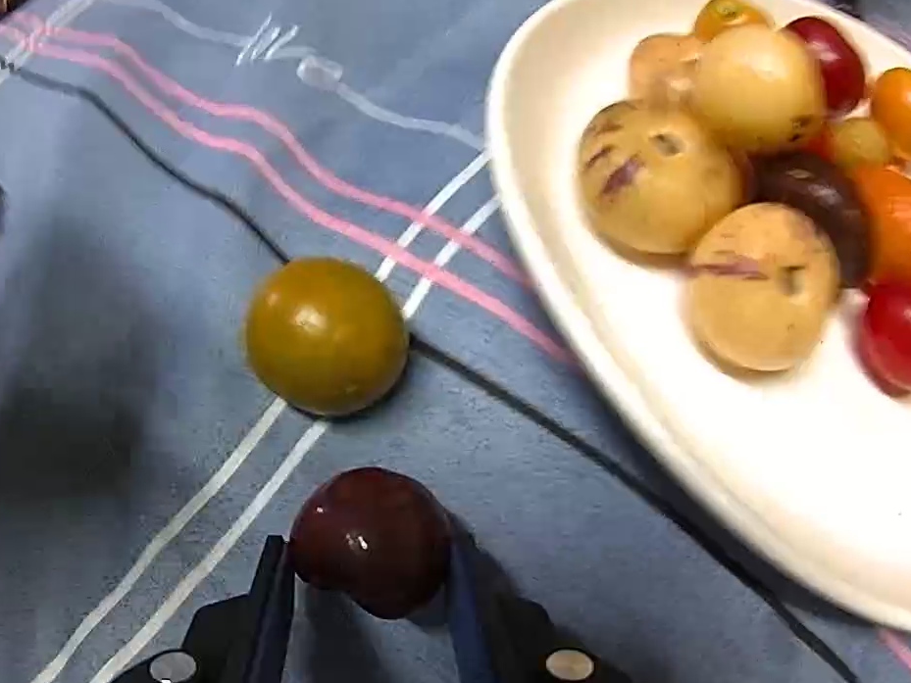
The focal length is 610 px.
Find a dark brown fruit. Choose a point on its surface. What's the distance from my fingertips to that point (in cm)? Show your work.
Where the fingertips would meet: pixel (378, 566), depth ≈ 12.9 cm
Dark brown fruit: pixel (368, 537), depth ≈ 10.8 cm
Ahead = object depth − fingertip depth = 10.8 − 12.9 = -2.1 cm
Right of the fingertips ≈ -0.2 cm
Down from the fingertips ≈ -1.2 cm
Distance = √(ahead² + right² + down²) = √((-2.1)² + (-0.2)² + (-1.2)²) = 2.4 cm
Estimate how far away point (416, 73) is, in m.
0.21
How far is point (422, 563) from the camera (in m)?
0.11
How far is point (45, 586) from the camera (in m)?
0.14
